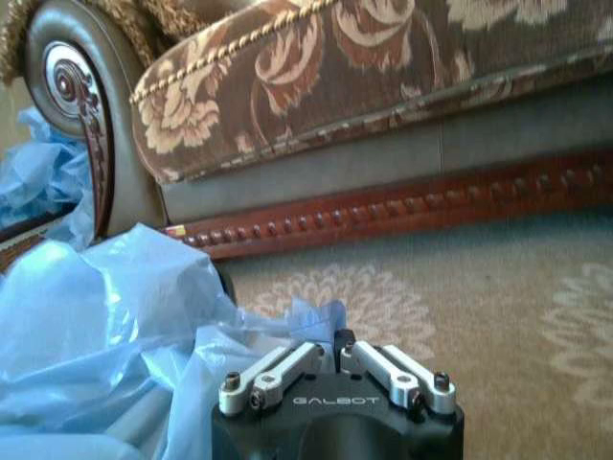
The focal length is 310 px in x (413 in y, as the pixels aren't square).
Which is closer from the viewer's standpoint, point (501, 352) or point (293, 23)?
point (501, 352)

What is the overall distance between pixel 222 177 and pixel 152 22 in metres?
0.35

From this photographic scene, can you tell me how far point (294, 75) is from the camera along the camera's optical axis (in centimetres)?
55.9

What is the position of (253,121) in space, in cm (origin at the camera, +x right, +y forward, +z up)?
(-10.7, 59.5, 16.4)

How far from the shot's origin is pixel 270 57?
56.6cm

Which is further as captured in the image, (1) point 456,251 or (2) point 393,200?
(1) point 456,251

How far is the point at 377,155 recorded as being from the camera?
645mm

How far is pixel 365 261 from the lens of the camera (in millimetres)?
783

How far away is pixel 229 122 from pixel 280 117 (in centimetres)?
10.6

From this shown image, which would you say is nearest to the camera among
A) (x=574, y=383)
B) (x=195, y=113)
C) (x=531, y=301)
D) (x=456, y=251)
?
(x=574, y=383)

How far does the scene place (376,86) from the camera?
52.4cm

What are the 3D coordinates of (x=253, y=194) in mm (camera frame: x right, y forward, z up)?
(-133, 738, 74)

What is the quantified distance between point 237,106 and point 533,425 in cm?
59.1

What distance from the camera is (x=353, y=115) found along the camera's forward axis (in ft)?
1.80

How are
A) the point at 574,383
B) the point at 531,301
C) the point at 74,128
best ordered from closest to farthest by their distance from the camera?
the point at 574,383, the point at 531,301, the point at 74,128

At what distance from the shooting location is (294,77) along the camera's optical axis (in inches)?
22.04

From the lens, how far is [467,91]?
495 millimetres

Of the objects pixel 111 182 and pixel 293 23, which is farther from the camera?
pixel 111 182

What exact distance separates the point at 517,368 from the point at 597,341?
0.12 meters

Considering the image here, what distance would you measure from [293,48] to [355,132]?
15.8cm

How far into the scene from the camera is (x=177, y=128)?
639mm

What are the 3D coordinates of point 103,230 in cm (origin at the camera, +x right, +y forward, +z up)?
(-58.0, 87.3, 1.2)

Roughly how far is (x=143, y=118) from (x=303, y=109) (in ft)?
1.17
